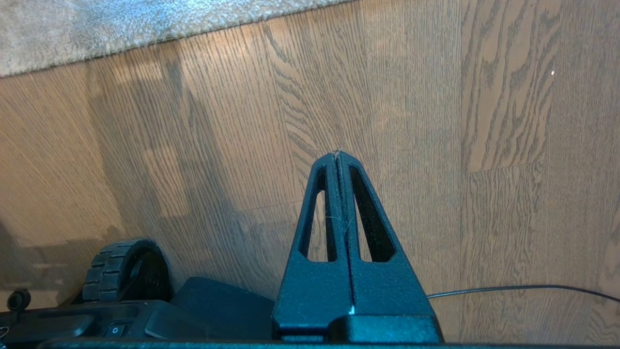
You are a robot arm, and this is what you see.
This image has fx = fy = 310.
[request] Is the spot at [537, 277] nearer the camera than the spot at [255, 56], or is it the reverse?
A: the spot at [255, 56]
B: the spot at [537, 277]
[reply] A
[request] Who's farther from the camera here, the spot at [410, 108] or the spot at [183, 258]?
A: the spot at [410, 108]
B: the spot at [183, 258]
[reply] B
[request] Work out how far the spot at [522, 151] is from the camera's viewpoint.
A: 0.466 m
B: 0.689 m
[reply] A
